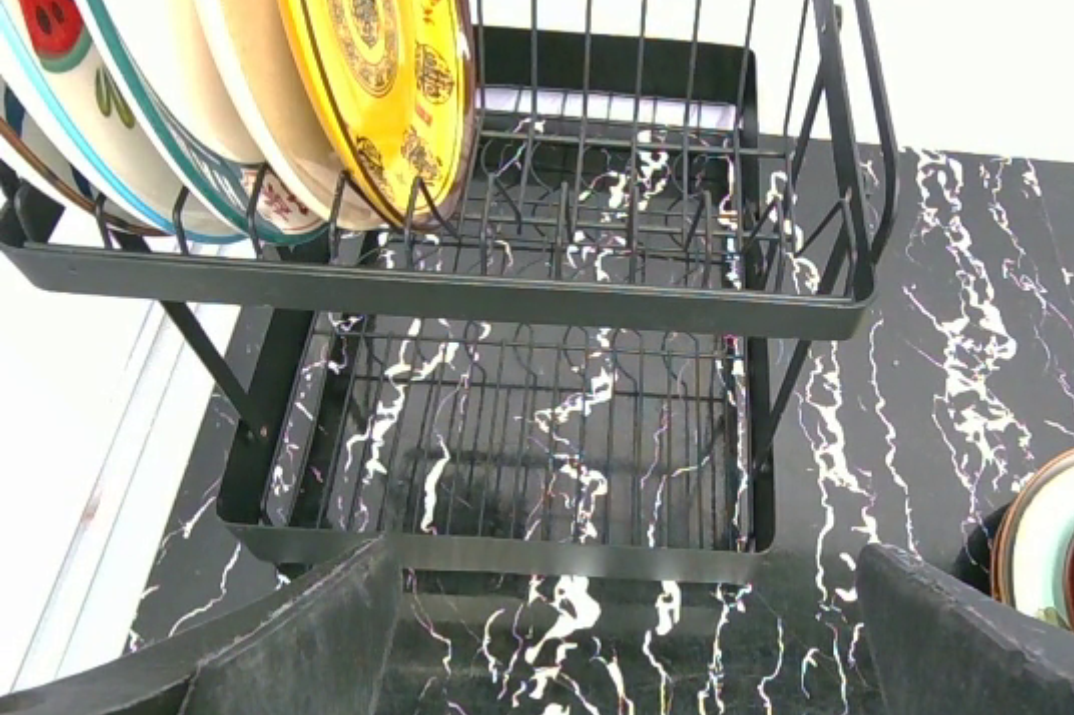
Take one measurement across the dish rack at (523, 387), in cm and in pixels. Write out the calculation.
True span ≈ 26.0 cm
Edges: (29, 280), (874, 280)
Span in the image = 874 - 29 = 845 px
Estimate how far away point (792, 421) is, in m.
0.51
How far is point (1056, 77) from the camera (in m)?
0.59
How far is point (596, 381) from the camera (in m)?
0.52
